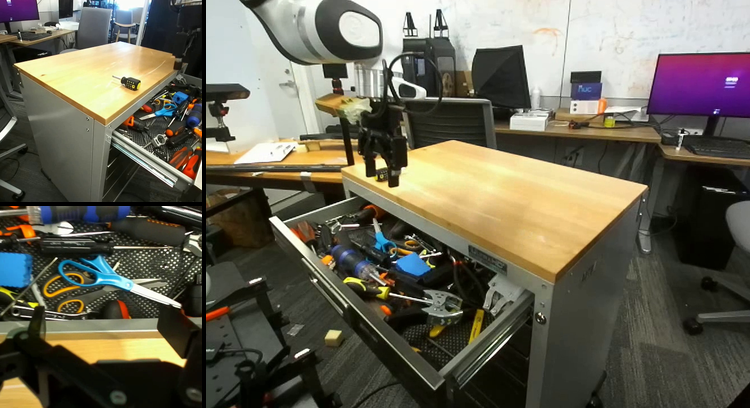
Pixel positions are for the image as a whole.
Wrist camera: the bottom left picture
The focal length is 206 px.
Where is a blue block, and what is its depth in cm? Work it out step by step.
Position in the image: (6, 270)
Edge pixels: (5, 286), (7, 252)
Size in pixels = √((7 − 5)² + (286 − 252)²) = 34 px
Real size ≈ 4.9 cm
Distance = focal length × real size / size in pixels = 206 × 4.9 / 34 = 29.7 cm
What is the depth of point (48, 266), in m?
0.318
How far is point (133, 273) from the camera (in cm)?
33.7
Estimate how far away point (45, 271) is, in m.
0.323
